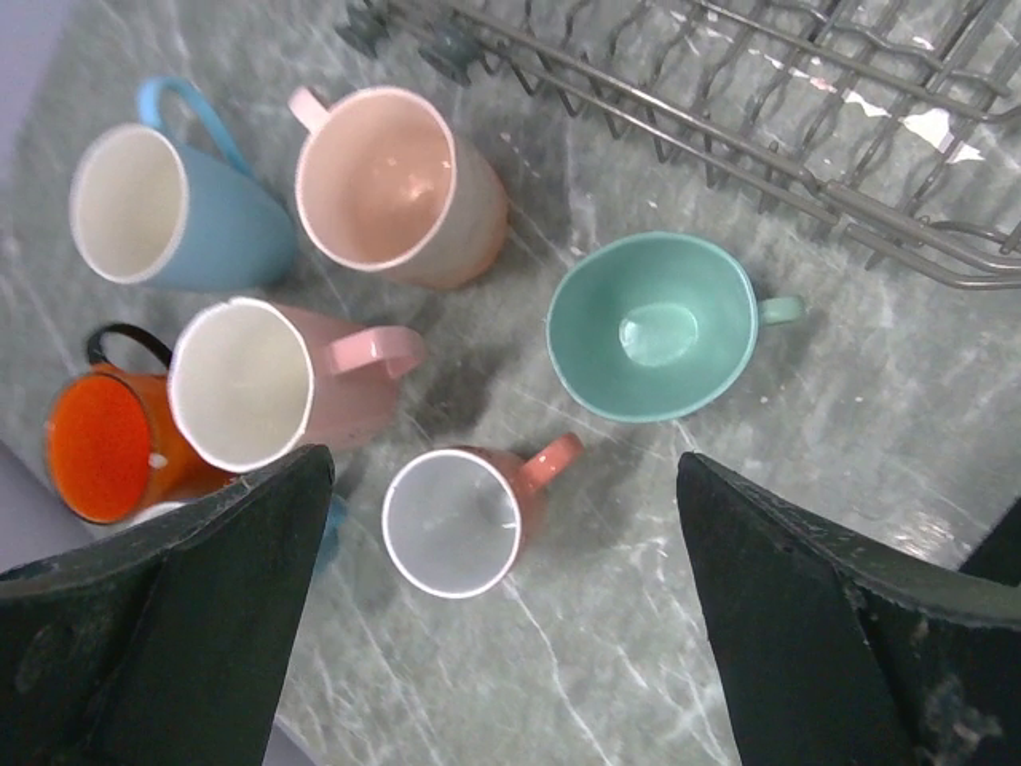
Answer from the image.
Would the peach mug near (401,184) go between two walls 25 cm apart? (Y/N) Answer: Y
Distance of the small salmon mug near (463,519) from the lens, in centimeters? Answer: around 36.0 cm
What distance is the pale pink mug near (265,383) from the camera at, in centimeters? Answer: around 35.5 cm
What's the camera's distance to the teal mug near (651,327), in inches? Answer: around 13.4 in
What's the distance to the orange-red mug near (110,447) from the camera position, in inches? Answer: around 15.3 in
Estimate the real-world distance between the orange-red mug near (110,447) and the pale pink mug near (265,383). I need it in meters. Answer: around 0.124 m
